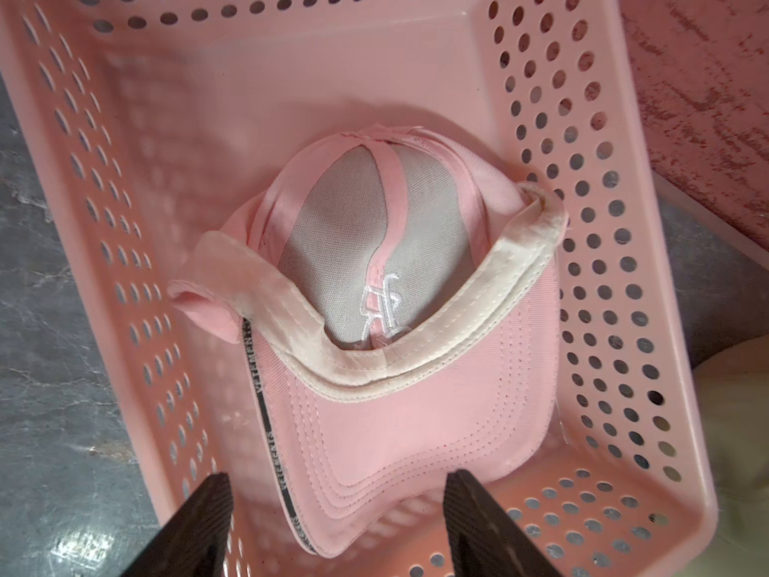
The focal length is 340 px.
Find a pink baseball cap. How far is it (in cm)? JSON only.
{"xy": [377, 277], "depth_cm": 20.1}
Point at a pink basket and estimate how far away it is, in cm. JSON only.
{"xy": [170, 98], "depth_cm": 18.3}
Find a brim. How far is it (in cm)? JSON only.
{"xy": [357, 456], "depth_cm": 19.0}
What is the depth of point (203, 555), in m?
0.08
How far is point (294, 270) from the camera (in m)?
0.17
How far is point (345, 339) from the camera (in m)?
0.19
